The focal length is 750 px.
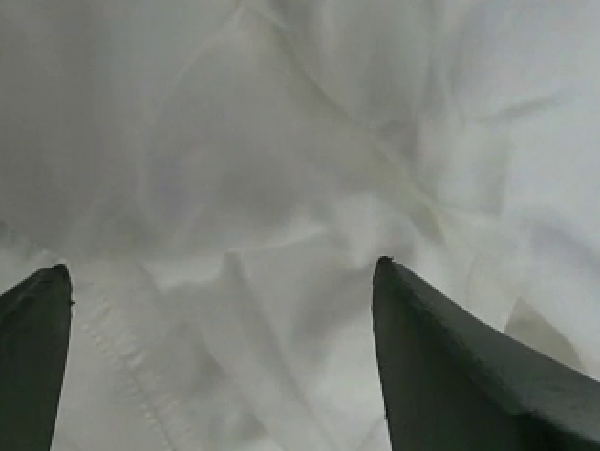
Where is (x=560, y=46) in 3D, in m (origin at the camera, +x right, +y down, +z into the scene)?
(0.056, -0.039, 0.166)

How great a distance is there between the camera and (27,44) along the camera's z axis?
0.151 meters

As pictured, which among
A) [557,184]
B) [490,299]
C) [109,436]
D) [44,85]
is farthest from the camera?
[490,299]

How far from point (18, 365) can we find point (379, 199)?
121 millimetres

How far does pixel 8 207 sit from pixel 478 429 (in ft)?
0.382

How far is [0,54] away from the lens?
149 mm

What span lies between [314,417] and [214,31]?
124 millimetres

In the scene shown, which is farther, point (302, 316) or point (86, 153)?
point (302, 316)

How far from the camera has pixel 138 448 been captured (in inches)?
8.22

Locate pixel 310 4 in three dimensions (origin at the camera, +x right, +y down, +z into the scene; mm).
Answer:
(2, -52, 174)

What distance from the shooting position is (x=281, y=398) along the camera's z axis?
0.736 ft

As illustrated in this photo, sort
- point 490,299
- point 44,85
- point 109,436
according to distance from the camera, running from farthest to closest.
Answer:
point 490,299 → point 109,436 → point 44,85

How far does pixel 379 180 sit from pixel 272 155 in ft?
0.110

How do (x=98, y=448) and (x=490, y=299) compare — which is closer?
(x=98, y=448)

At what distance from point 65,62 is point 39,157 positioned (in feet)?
0.073

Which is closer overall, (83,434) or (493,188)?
(493,188)

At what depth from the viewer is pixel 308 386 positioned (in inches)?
8.93

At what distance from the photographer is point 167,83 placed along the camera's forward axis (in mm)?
168

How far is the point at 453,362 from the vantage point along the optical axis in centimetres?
9.8

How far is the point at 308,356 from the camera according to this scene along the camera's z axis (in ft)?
0.727

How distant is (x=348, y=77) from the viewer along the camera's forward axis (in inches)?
7.17

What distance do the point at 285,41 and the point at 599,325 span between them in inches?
4.25

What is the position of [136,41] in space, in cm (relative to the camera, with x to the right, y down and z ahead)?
(-3.6, -4.0, 16.0)
